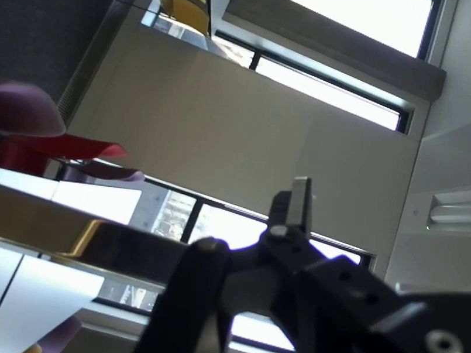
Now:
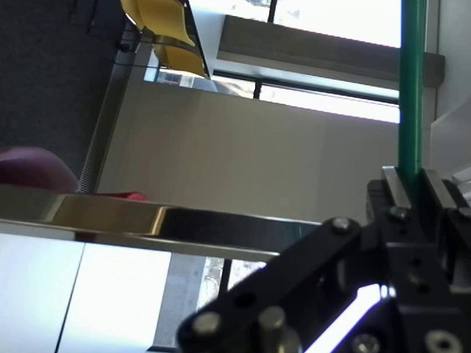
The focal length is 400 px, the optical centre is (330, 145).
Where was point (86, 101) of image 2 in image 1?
[76, 32]
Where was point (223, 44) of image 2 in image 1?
[231, 6]
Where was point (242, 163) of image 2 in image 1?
[224, 131]
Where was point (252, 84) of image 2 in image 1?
[251, 53]
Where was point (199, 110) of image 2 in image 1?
[192, 69]
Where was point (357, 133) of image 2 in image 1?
[344, 128]
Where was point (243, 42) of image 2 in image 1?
[251, 9]
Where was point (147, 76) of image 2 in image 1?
[144, 20]
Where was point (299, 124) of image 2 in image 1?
[290, 106]
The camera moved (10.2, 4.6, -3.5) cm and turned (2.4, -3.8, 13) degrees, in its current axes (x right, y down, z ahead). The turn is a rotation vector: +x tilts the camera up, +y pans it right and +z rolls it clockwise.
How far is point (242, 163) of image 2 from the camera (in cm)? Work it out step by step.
In image 1: (224, 131)
Lens distortion: small
Without the rotation = (224, 131) rotated by (-2.4, 3.8, -13) degrees = (253, 169)
Shift in x = 253 - 242 = 11 px
Pixels from centre = 253 - 330 = -77 px
Depth = (focal length * move right - pixels from centre * move ahead) / shift = (400 * 10.2 - (-77) * (-3.5)) / 11 = (4080 - 269.5) / 11 = 3810.5 / 11 = 346.4 cm
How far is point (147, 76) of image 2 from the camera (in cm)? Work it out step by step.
In image 1: (144, 20)
Lens distortion: small
Without the rotation = (144, 20) rotated by (-2.4, 3.8, -13) degrees = (156, 82)
Shift in x = 156 - 147 = 9 px, too small to triangulate
Depth ~ 364.2 cm
